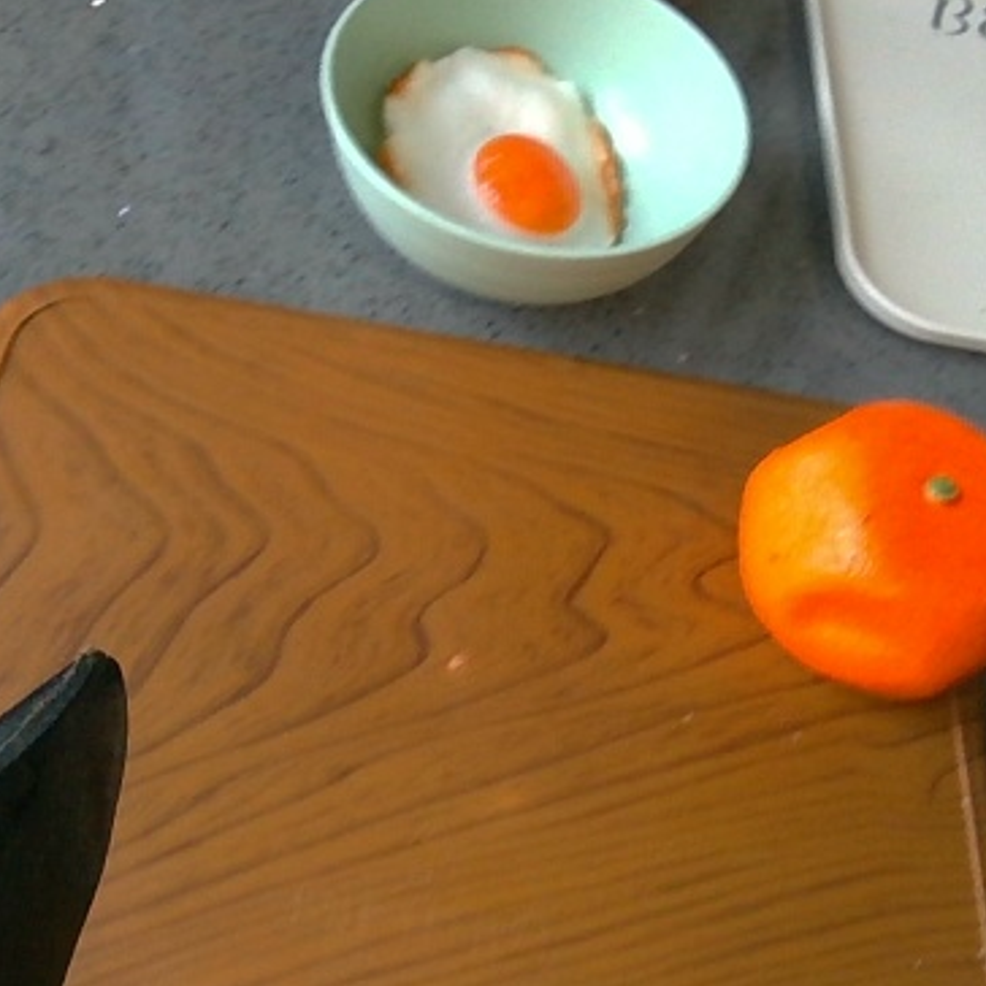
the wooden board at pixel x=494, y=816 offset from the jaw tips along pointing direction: 10.4 cm
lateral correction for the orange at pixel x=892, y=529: right
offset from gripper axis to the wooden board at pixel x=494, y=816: right: 0.1 cm, down: 13.3 cm
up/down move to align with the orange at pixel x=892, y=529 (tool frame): down: 6.7 cm
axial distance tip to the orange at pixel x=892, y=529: 12.9 cm
